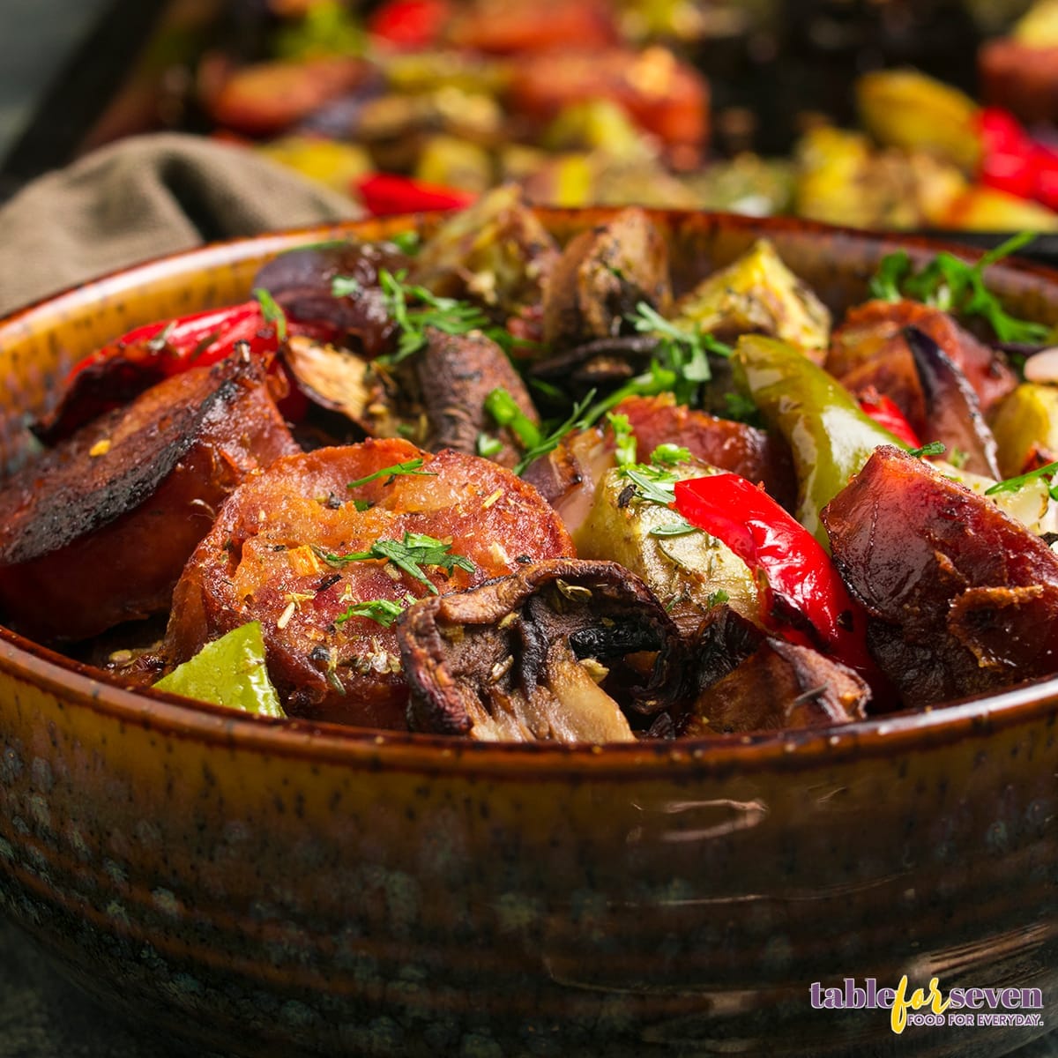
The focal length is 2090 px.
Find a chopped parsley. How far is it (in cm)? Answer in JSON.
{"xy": [957, 289], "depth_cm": 29.0}
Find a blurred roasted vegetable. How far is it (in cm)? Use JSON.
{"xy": [757, 302], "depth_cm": 27.3}
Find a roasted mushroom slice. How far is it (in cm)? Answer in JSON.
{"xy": [541, 656], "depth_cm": 20.6}
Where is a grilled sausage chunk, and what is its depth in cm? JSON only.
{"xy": [347, 566], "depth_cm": 21.8}
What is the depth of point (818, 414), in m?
0.24
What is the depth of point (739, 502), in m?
0.23
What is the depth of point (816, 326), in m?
0.28
